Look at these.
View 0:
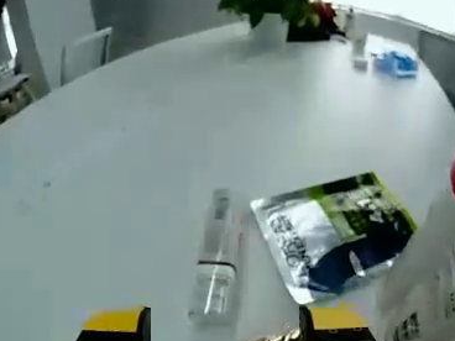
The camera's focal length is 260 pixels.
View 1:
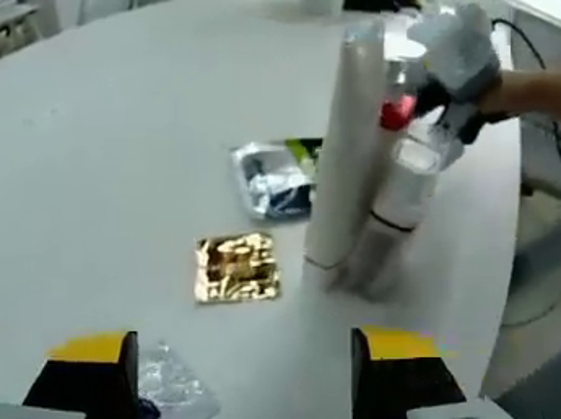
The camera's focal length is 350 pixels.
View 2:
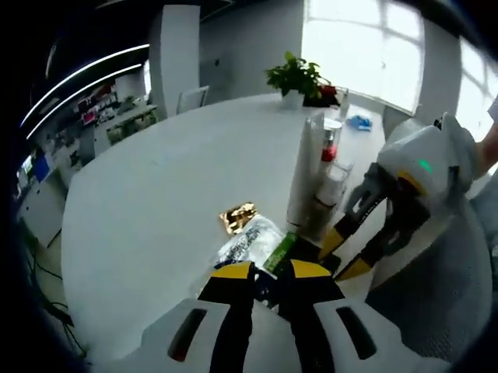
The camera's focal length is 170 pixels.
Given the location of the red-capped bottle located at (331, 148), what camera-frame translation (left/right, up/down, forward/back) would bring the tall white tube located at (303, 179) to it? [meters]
right by 0.045 metres / up by 0.044 metres / forward by 0.025 metres

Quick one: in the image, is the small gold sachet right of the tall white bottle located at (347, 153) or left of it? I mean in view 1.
left

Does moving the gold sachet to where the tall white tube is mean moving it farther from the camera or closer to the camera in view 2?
closer

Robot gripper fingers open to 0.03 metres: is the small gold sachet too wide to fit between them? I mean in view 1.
yes

